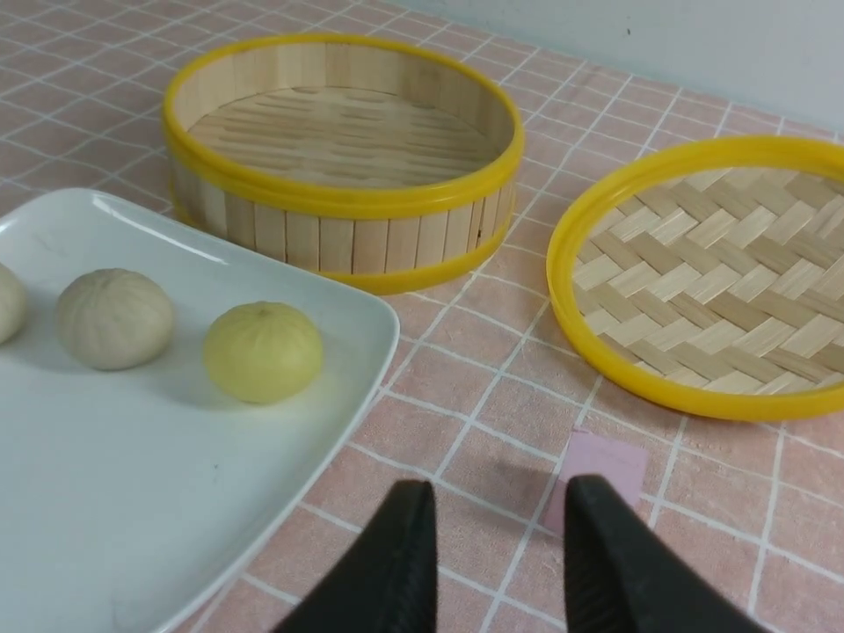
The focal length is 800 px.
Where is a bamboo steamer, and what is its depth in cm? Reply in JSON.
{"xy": [345, 139], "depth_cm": 55.3}
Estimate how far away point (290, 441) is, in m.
0.37
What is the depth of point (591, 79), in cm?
74.2
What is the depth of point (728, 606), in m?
0.08
